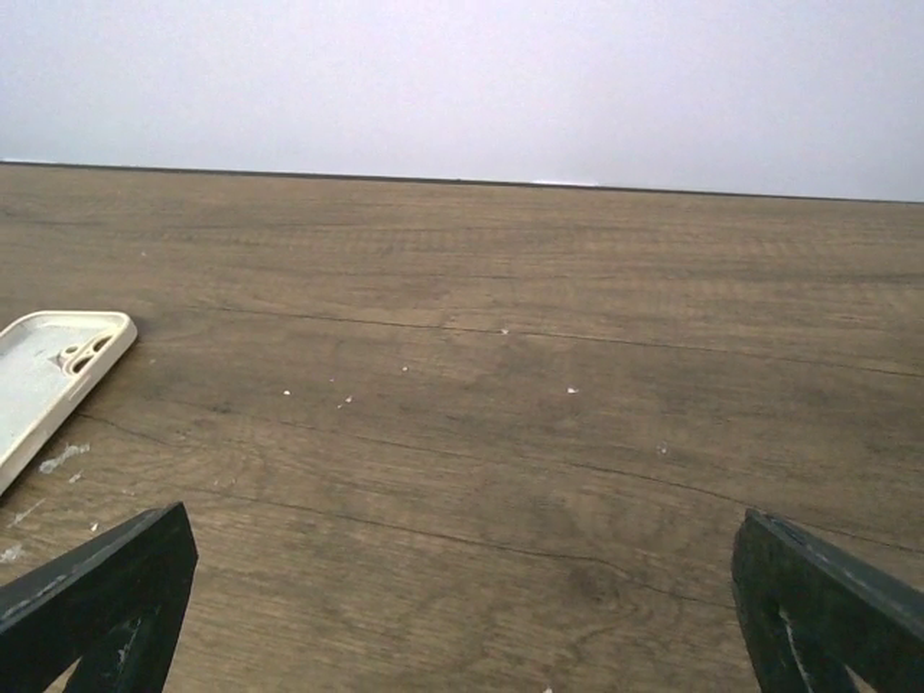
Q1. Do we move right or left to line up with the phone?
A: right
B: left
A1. B

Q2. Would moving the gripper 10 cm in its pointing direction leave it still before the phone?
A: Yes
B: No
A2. A

